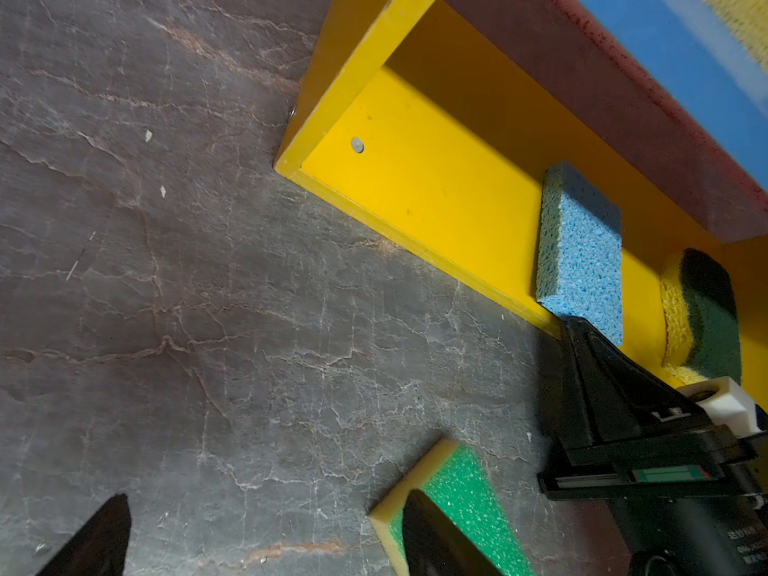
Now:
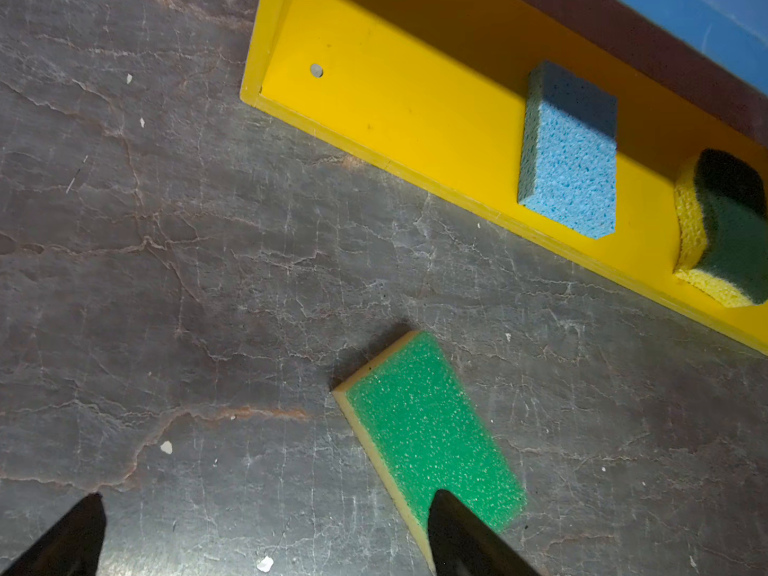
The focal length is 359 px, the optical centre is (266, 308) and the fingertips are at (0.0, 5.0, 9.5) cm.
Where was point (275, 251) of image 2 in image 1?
[309, 351]
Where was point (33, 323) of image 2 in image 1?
[17, 459]
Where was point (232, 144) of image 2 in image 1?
[265, 223]
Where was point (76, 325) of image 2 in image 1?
[74, 458]
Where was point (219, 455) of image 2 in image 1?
out of view
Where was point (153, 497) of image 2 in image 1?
out of view
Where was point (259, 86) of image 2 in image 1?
[301, 161]
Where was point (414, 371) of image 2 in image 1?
[457, 495]
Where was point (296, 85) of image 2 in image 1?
[336, 160]
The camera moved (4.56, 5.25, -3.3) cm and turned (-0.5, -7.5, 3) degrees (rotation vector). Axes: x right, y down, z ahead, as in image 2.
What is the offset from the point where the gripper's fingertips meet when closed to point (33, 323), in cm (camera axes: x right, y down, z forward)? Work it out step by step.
In image 1: (17, 459)
Lens distortion: small
With the camera's turn undone = (17, 459) rotated by (0.5, 7.5, -3) degrees = (89, 455)
Disparity in y = 455 - 323 = 132 px
Pixels from centre = 455 - 308 = 147 px
Depth = (focal length * move down - pixels from centre * move ahead) / disparity = (359 * 5.25 - 147 * (-3.3)) / 132 = (1884.75 - (-485.1)) / 132 = 2369.85 / 132 = 18.0 cm
Right of the camera = (x - centre x) * depth / focal length = (33 - 266) * 18.0 / 359 = -11.7 cm
Down from the camera = (y - centre y) * depth / focal length = (323 - 308) * 18.0 / 359 = 0.8 cm
From the fingertips = (right, down, depth) - fingertips = (-11.7, 0.8, 18.0) - (0.0, 5.0, 9.5) = (-11.7, -4.2, 8.5) cm
If I closed now, would that point be between the fingertips? no
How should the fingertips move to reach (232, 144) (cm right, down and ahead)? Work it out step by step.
In image 1: (265, 223)
Lens distortion: small
With the camera's turn undone = (265, 223) rotated by (0.5, 7.5, -3) degrees = (308, 218)
Disparity in x = 308 - 232 = 76 px
Pixels from centre = 308 - 266 = 42 px
Depth = (focal length * move right - pixels from centre * move ahead) / disparity = (359 * 4.56 - 42 * (-3.3)) / 76 = (1637.04 - (-138.6)) / 76 = 1775.64 / 76 = 23.4 cm
Right of the camera ~ -2.2 cm
Down from the camera ~ -10.0 cm
From the fingertips = (right, down, depth) - fingertips = (-2.2, -10.0, 23.4) - (0.0, 5.0, 9.5) = (-2.2, -15.0, 13.9) cm
If I closed now, would that point be between the fingertips? no
